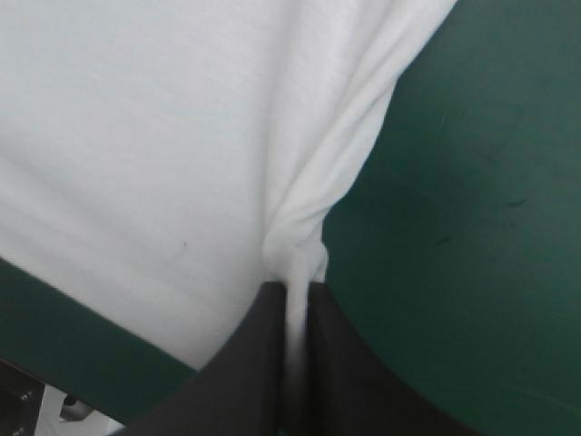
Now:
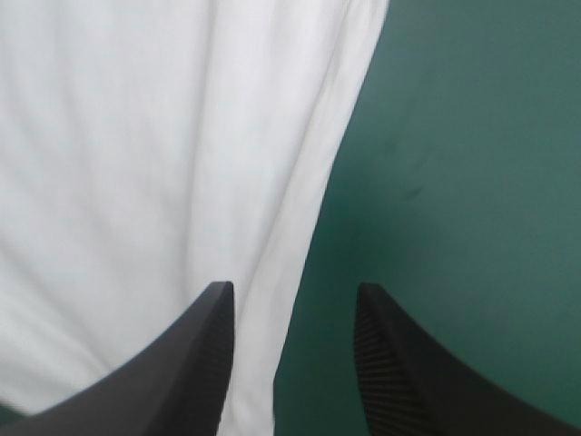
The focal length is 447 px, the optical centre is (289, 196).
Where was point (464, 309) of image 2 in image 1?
[556, 329]
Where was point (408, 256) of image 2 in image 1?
[499, 268]
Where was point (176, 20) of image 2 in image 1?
out of view
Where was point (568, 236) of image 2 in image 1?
out of view
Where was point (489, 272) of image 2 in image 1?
out of view
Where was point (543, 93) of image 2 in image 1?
out of view
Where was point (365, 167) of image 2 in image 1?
[462, 167]
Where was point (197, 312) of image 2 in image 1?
on the gripper
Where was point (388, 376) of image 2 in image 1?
on the gripper
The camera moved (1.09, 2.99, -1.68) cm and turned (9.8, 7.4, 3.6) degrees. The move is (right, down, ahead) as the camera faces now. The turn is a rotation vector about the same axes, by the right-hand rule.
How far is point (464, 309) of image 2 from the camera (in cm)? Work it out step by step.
Same point in image 1: (556, 329)
Lens distortion: small
With the camera's turn undone = (556, 329) rotated by (-9.8, -7.4, -3.6) degrees = (507, 389)
Disparity in y = 389 - 309 = 80 px
Pixels from centre = 389 - 196 = 193 px
Depth = (focal length · move down - pixels from centre · move ahead) / disparity = (447 · 2.99 - 193 · (-1.68)) / 80 = (1336.53 - (-324.24)) / 80 = 1660.77 / 80 = 20.8 cm
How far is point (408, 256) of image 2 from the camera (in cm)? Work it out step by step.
Same point in image 1: (499, 268)
Lens distortion: small
With the camera's turn undone = (499, 268) rotated by (-9.8, -7.4, -3.6) degrees = (445, 332)
Disparity in y = 332 - 256 = 76 px
Pixels from centre = 332 - 196 = 136 px
Depth = (focal length · move down - pixels from centre · move ahead) / disparity = (447 · 2.99 - 136 · (-1.68)) / 76 = (1336.53 - (-228.48)) / 76 = 1565.01 / 76 = 20.6 cm
